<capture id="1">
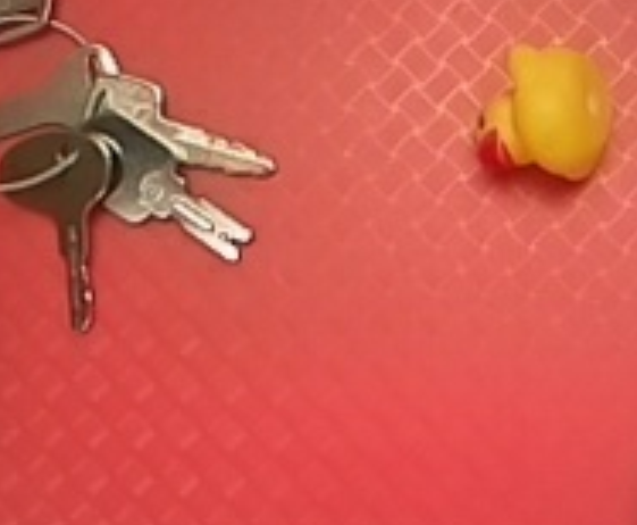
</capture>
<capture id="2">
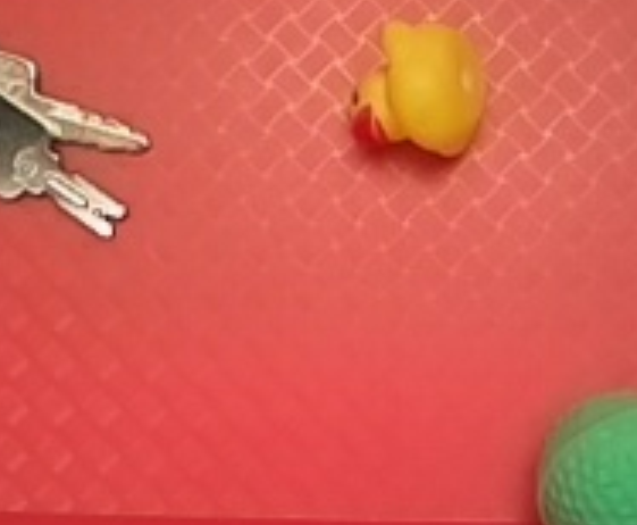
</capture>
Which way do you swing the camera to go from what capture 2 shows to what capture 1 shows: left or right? left
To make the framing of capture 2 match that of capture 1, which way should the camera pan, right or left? left
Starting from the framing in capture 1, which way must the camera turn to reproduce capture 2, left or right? right
